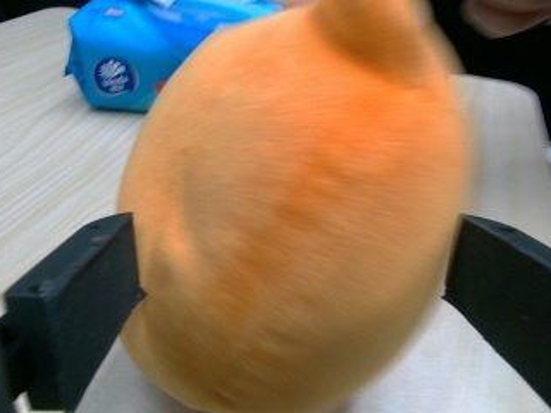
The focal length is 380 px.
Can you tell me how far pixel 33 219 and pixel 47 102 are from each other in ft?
0.482

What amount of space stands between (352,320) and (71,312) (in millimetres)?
55

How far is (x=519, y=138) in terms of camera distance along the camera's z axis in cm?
29.5

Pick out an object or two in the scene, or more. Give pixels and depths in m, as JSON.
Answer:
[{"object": "toy", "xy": [300, 198], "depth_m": 0.079}]

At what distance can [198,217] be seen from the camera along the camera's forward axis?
0.100m

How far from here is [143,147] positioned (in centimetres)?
10.4

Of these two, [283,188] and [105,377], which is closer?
[283,188]

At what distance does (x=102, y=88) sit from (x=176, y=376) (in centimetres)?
25.3

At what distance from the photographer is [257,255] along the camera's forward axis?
80mm

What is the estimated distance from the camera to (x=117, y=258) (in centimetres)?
8.0

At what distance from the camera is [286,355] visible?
0.080 meters

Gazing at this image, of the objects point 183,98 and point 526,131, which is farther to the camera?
point 526,131

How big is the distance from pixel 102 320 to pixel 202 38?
0.769ft

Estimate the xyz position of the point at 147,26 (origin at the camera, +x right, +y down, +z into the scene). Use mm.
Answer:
(-91, -128, 260)

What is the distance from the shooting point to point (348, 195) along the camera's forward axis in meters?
0.078

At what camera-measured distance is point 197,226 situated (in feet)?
0.318

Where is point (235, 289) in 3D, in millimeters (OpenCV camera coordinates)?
(-9, 18, 81)
